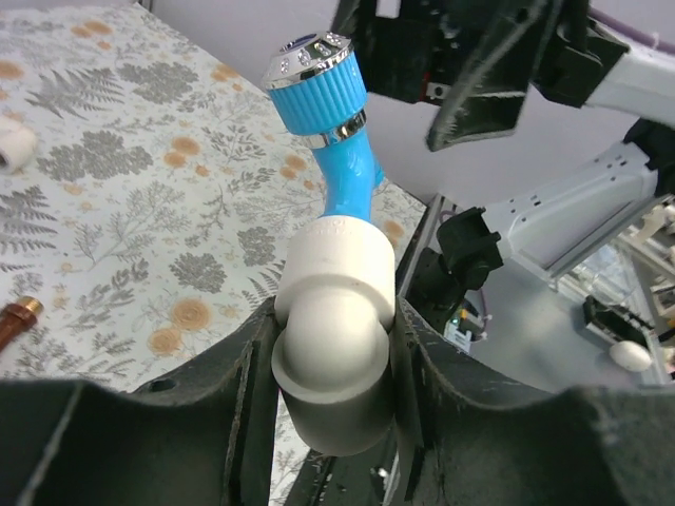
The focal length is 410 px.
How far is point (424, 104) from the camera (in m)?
0.77
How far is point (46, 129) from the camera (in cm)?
50.4
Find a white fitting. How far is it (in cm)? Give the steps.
Location: (335, 297)
Edge pixels: (331, 454), (336, 216)
Span in the image = sqrt((336 - 331)^2 + (454 - 216)^2) = 238 px
True span ≈ 7.2 cm
Depth = focal length * true span / span in the image = 410 * 7.2 / 238 = 12.4 cm
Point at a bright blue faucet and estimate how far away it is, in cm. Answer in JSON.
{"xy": [312, 83], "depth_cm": 15.0}
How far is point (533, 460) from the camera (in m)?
0.05
